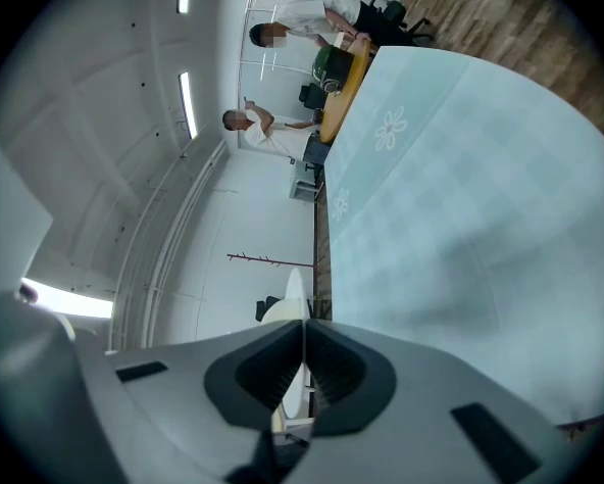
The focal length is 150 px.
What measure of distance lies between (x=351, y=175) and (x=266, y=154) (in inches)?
155.99

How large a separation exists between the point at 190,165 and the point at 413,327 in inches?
165.77

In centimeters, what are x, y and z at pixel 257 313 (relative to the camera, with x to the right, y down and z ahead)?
(-70.1, 113.9, 224.8)

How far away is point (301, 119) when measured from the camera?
2.846 m

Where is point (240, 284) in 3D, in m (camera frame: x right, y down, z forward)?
(-1.056, 0.725, 2.474)

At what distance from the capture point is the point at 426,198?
261 mm

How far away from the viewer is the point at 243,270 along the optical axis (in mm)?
2580

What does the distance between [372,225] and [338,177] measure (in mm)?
427

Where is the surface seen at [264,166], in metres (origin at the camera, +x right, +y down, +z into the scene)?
(-0.934, -1.891, 3.595)

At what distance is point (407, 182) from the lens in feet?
1.037

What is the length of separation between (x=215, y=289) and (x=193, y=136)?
280.3 centimetres

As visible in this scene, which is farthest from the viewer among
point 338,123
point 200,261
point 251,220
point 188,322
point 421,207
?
point 251,220

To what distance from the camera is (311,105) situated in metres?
2.300

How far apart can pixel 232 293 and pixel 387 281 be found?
2584 millimetres

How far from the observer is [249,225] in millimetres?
2934

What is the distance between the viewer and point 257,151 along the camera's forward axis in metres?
3.698

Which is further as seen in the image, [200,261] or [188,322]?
[200,261]

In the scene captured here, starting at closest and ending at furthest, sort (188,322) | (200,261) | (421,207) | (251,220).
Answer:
(421,207)
(188,322)
(200,261)
(251,220)

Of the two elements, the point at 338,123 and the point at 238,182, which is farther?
the point at 238,182

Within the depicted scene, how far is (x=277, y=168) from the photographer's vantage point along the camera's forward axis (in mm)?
3652

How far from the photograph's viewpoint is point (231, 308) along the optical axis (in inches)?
90.05

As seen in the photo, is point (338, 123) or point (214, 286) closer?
point (338, 123)

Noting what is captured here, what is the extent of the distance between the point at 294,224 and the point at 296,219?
13.6cm
